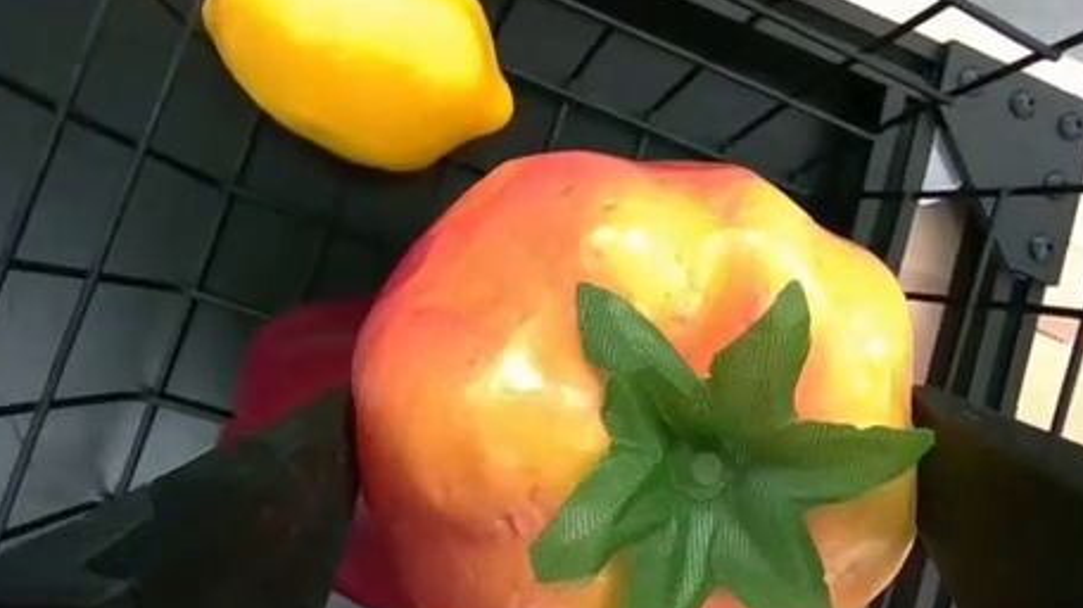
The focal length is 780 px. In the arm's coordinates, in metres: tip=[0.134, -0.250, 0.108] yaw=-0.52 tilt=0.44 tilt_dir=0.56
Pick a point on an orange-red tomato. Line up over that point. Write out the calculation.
Orange-red tomato: at (628, 433)
Going straight down, the gripper lands at: (652, 432)
Offset right in the image: about -0.010 m
Offset up in the image: about 0.003 m
Image right, in the arm's axes = (cos(yaw), sin(yaw)) = (cos(-0.52), sin(-0.52)) = (0.868, -0.497)
Image up, in the arm's axes = (-sin(yaw), cos(yaw)) = (0.497, 0.868)
Move = offset right * image right + offset up * image up = -0.010 * (0.868, -0.497) + 0.003 * (0.497, 0.868) = (-0.007, 0.008) m
Goal = tip + move = (0.134, -0.250) + (-0.007, 0.008) = (0.127, -0.242) m
Distance to move = sqrt((-0.007)^2 + 0.008^2) = 0.011 m
Lined up before the move (within 0.02 m)? 0.011 < 0.02, so yes
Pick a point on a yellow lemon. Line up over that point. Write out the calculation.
Yellow lemon: at (355, 36)
Going straight down, the gripper lands at: (652, 432)
Offset right in the image: about -0.045 m
Offset up in the image: about 0.077 m
Image right, in the arm's axes = (cos(yaw), sin(yaw)) = (cos(-0.52), sin(-0.52)) = (0.868, -0.497)
Image up, in the arm's axes = (-sin(yaw), cos(yaw)) = (0.497, 0.868)
Move = offset right * image right + offset up * image up = -0.045 * (0.868, -0.497) + 0.077 * (0.497, 0.868) = (-0.001, 0.089) m
Goal = tip + move = (0.134, -0.250) + (-0.001, 0.089) = (0.133, -0.161) m
Distance to move = sqrt((-0.001)^2 + 0.089^2) = 0.089 m
Lined up before the move (within 0.02 m)? 0.089 >= 0.02, so no
